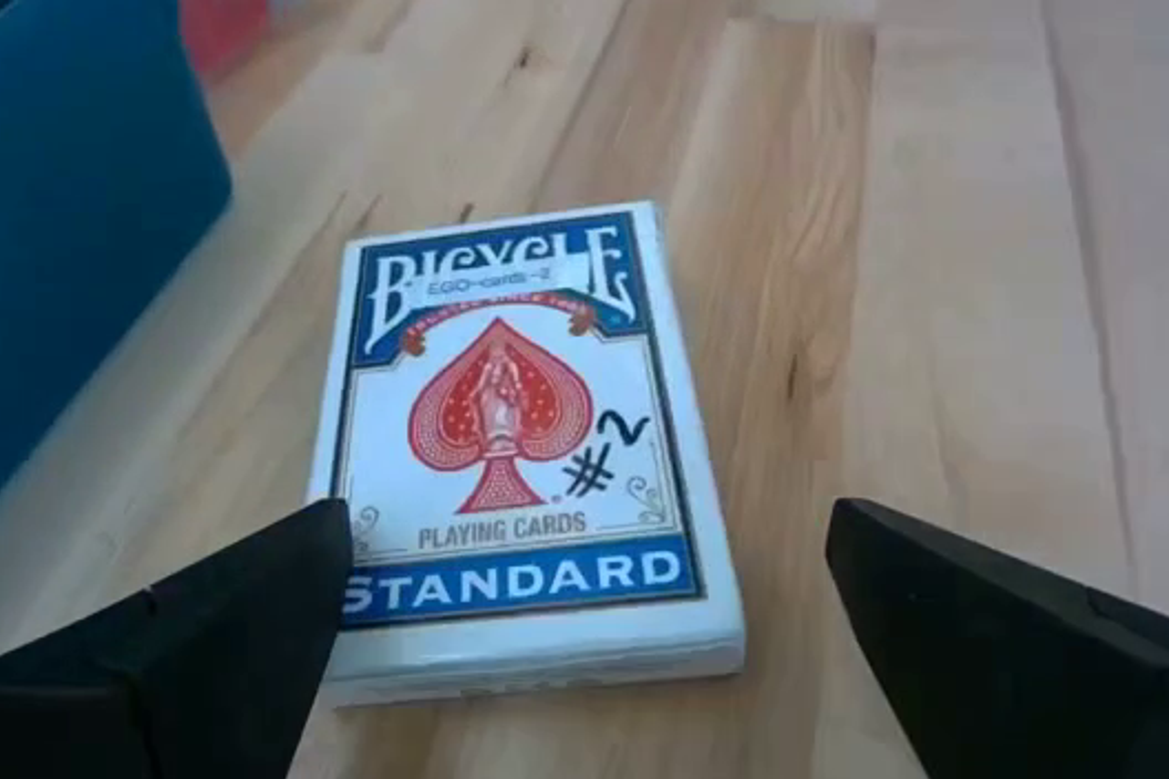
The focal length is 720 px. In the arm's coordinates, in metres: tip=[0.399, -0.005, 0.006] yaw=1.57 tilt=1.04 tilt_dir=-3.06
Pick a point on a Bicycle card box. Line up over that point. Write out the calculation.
Bicycle card box: pixel (514, 443)
Spot straight below the gripper: (602, 530)
Gap right in the picture ≈ -0.013 m
Gap up in the picture ≈ 0.013 m
Picture right, in the arm's axes = (cos(yaw), sin(yaw)) = (cos(1.57), sin(1.57)) = (0.001, 1.000)
Picture up, in the arm's axes = (-sin(yaw), cos(yaw)) = (-1.000, 0.001)
Move = gap right · picture right + gap up · picture up = -0.013 · (0.001, 1.000) + 0.013 · (-1.000, 0.001) = (-0.013, -0.013) m
New position = tip + move = (0.399, -0.005) + (-0.013, -0.013) = (0.386, -0.018) m
Distance to move = √((-0.013)² + (-0.013)²) = 0.018 m
Lined up before the move (within 0.02 m)? 0.018 < 0.02, so yes
